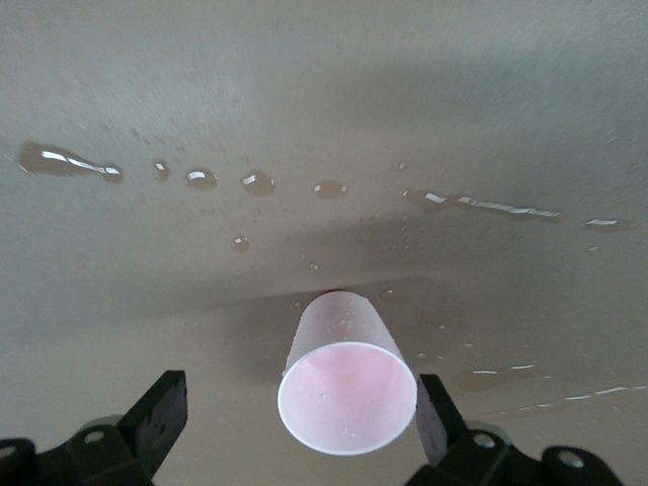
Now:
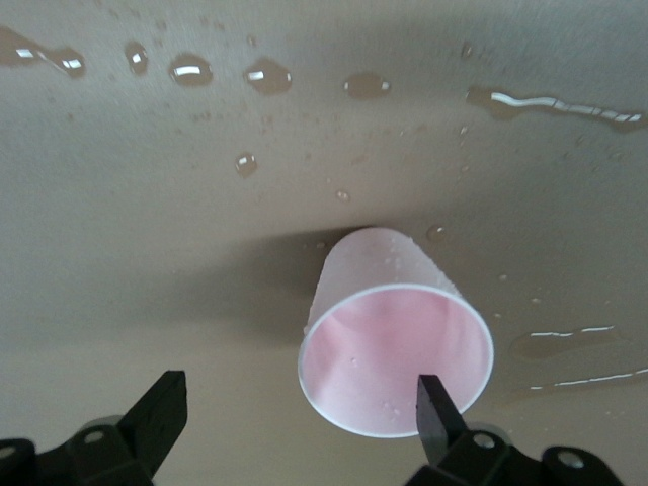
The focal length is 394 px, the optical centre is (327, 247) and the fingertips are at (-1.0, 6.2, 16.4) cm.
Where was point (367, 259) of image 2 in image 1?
[329, 320]
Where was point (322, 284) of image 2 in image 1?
[298, 336]
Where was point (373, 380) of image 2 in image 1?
[336, 410]
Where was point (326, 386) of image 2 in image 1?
[299, 415]
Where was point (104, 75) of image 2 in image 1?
[136, 181]
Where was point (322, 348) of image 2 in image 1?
[295, 385]
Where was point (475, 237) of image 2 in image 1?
[417, 297]
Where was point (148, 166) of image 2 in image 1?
[165, 245]
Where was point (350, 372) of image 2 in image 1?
[320, 404]
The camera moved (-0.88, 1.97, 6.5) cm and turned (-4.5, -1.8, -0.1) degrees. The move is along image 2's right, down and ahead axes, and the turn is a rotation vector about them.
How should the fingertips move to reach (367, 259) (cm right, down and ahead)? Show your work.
Same point in image 1: (329, 320)
Lens distortion: small
Corrected for the turn = (329, 320) rotated by (4.5, 1.8, 0.1) degrees = (341, 288)
Disparity in y = 288 − 259 = 29 px
Pixels from centre = 288 − 247 = 41 px
Depth = (focal length × move down − pixels from centre × move ahead) / disparity = (394 × 1.97 − 41 × 6.5) / 29 = (776.18 − 266.5) / 29 = 509.68 / 29 = 17.6 cm
Right of the camera = (x − centre x) × depth / focal length = (367 − 327) × 17.6 / 394 = 1.8 cm
Down from the camera = (y − centre y) × depth / focal length = (259 − 247) × 17.6 / 394 = 0.5 cm
Offset = (right, down, depth) − fingertips = (1.8, 0.5, 17.6) − (-1.0, 6.2, 16.4) = (2.8, -5.7, 1.2) cm
Would closing now pinch that exact spot? no
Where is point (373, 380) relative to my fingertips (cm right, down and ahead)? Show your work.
Same point in image 1: (336, 410)
Lens distortion: small
Corrected for the turn = (336, 410) rotated by (4.5, 1.8, 0.1) degrees = (348, 375)
Disparity in x = 348 − 373 = -25 px
Pixels from centre = 348 − 327 = 21 px
Depth = (focal length × move right − pixels from centre × move ahead) / disparity = (394 × (-0.88) − 21 × 6.5) / (-25) = (-346.72 − 136.5) / (-25) = -483.22 / (-25) = 19.3 cm
Right of the camera = (x − centre x) × depth / focal length = (373 − 327) × 19.3 / 394 = 2.3 cm
Down from the camera = (y − centre y) × depth / focal length = (380 − 247) × 19.3 / 394 = 6.5 cm
Offset = (right, down, depth) − fingertips = (2.3, 6.5, 19.3) − (-1.0, 6.2, 16.4) = (3.3, 0.3, 2.9) cm
Would closing now pinch that exact spot? no
